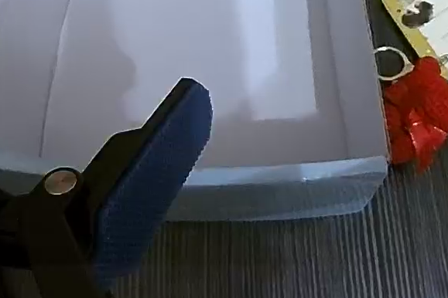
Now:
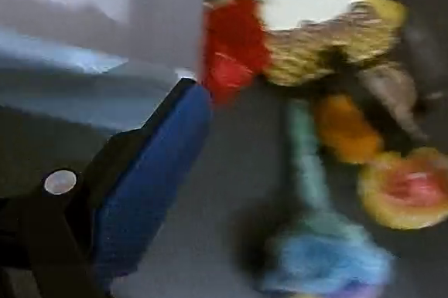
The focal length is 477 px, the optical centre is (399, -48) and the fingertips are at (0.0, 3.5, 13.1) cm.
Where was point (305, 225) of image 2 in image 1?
out of view
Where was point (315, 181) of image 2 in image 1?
out of view
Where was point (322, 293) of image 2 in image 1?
out of view
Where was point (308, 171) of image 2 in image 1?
out of view
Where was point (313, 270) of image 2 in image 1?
out of view
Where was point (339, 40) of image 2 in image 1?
out of view
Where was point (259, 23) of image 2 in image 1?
out of view
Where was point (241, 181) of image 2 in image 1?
out of view
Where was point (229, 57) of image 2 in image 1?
[422, 122]
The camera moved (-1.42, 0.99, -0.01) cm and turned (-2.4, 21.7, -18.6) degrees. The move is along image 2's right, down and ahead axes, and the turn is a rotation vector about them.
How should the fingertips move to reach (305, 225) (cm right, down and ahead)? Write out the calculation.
Same point in image 1: out of view, so can't triangulate
Depth ≈ 16.7 cm
Right of the camera ≈ -3.8 cm
Down from the camera ≈ 11.1 cm
From the fingertips = (right, down, depth) - fingertips = (-3.8, 11.1, 16.7) - (0.0, 3.5, 13.1) = (-3.8, 7.6, 3.6) cm
Is that point where the fingertips would close? no
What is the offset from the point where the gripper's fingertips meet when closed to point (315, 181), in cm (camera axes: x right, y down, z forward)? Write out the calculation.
Same point in image 1: out of view, so can't triangulate
Depth ≈ 19.1 cm
Right of the camera ≈ -3.7 cm
Down from the camera ≈ 10.2 cm
From the fingertips = (right, down, depth) - fingertips = (-3.7, 10.2, 19.1) - (0.0, 3.5, 13.1) = (-3.7, 6.7, 6.0) cm
Is that point where the fingertips would close? no
